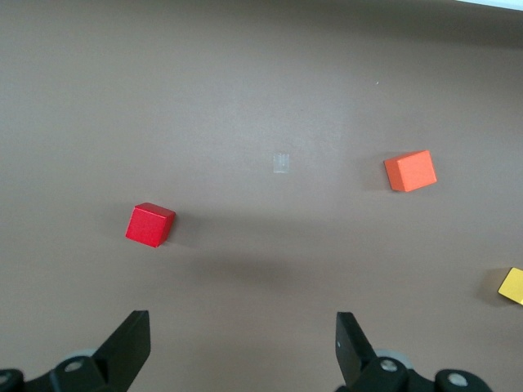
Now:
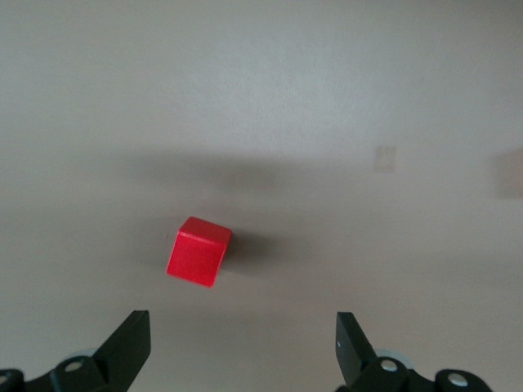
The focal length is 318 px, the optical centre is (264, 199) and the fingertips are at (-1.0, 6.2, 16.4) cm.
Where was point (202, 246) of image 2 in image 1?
[151, 218]
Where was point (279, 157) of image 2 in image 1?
[208, 161]
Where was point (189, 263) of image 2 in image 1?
[141, 229]
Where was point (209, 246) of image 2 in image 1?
[157, 218]
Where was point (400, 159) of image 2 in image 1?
[292, 162]
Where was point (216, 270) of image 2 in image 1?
[161, 235]
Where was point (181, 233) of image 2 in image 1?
[137, 209]
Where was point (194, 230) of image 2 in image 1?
[146, 208]
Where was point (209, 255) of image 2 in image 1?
[156, 225]
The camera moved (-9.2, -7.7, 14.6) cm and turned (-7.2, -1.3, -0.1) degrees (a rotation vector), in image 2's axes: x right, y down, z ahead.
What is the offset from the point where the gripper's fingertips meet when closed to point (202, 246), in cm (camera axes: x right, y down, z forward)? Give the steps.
In image 1: (151, 218)
Lens distortion: small
With the camera's turn undone = (151, 218) rotated by (7.2, 1.3, 0.1) degrees = (159, 178)
Shift in y = 178 - 246 = -68 px
Pixels from centre = 178 - 199 = -21 px
Depth = (focal length · move down - pixels from centre · move ahead) / shift = (318 · (-7.7) - (-21) · 14.6) / (-68) = (-2448.6 - (-306.6)) / (-68) = -2142 / (-68) = 31.5 cm
Right of the camera = (x - centre x) · depth / focal length = (202 - 264) · 31.5 / 318 = -6.1 cm
Down from the camera = (y - centre y) · depth / focal length = (246 - 199) · 31.5 / 318 = 4.7 cm
Offset = (right, down, depth) - fingertips = (-6.1, 4.7, 31.5) - (-1.0, 6.2, 16.4) = (-5.1, -1.5, 15.1) cm
Would the fingertips close on that exact spot? no
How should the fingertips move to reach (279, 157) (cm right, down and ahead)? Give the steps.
In image 1: (208, 161)
Lens distortion: small
With the camera's turn undone = (208, 161) rotated by (7.2, 1.3, 0.1) degrees = (214, 120)
Shift in x = 214 - 279 = -65 px
Pixels from centre = 214 - 264 = -50 px
Depth = (focal length · move right - pixels from centre · move ahead) / shift = (318 · (-9.2) - (-50) · 14.6) / (-65) = (-2925.6 - (-730)) / (-65) = -2195.6 / (-65) = 33.8 cm
Right of the camera = (x - centre x) · depth / focal length = (279 - 264) · 33.8 / 318 = 1.6 cm
Down from the camera = (y - centre y) · depth / focal length = (157 - 199) · 33.8 / 318 = -4.5 cm
Offset = (right, down, depth) - fingertips = (1.6, -4.5, 33.8) - (-1.0, 6.2, 16.4) = (2.6, -10.7, 17.4) cm
Would the fingertips close on that exact spot? no
